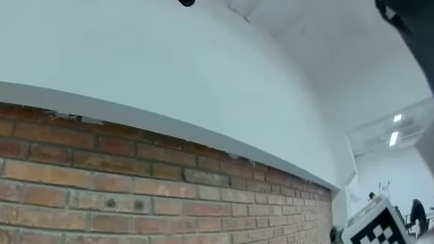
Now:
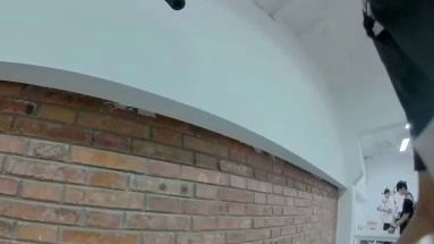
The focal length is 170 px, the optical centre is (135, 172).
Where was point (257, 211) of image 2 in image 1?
[237, 225]
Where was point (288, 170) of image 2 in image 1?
[272, 176]
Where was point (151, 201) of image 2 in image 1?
[96, 220]
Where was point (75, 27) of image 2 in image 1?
[8, 37]
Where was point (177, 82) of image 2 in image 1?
[115, 81]
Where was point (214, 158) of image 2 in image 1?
[178, 167]
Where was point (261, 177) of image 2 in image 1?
[239, 186]
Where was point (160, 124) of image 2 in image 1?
[108, 132]
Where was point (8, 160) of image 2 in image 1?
out of view
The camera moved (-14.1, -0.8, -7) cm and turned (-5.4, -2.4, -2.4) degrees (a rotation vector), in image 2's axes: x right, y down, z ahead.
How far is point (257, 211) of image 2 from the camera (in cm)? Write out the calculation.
Match in image 1: (237, 225)
Lens distortion: too large to triangulate
Estimated depth: about 70.0 cm
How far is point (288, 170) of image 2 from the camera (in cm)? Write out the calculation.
Match in image 1: (272, 176)
Lens distortion: too large to triangulate
Estimated depth: about 84.9 cm
